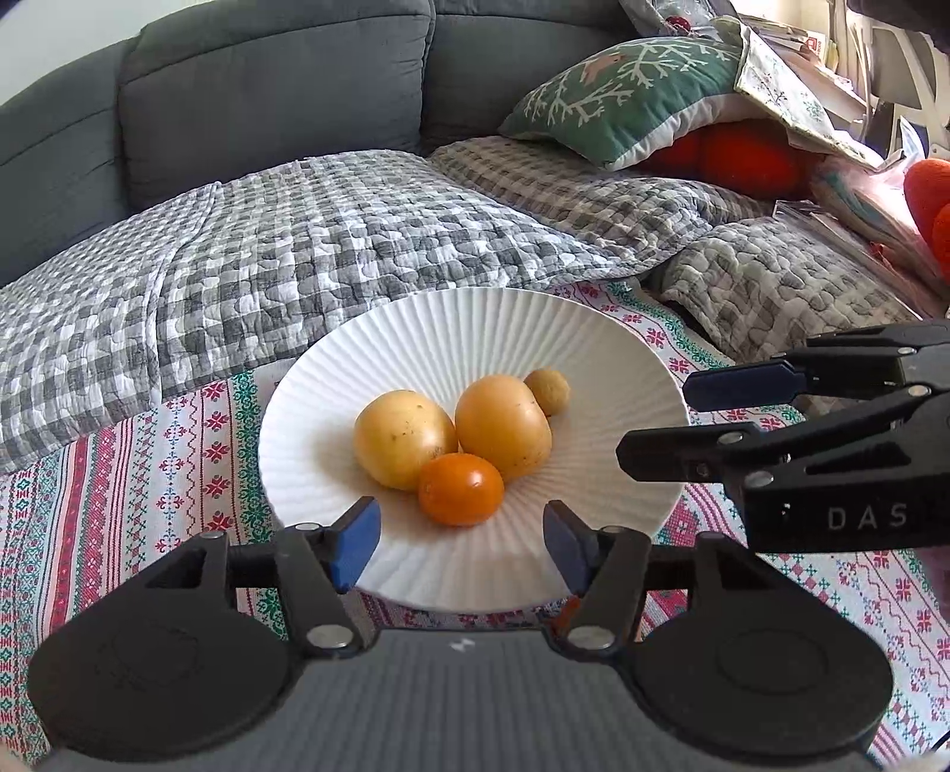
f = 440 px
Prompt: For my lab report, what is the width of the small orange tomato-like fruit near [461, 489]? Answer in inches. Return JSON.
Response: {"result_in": 1.5}

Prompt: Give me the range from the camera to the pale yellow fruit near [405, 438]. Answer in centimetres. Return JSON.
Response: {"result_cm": 19.2}

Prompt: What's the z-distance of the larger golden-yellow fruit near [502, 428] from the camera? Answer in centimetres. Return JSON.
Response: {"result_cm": 19.5}

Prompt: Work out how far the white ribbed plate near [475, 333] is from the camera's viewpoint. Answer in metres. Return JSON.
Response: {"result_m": 0.278}

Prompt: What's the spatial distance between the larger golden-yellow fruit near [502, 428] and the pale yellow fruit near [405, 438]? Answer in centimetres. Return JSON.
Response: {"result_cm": 4.3}

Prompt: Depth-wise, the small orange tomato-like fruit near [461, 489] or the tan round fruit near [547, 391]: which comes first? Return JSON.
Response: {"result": "small orange tomato-like fruit"}

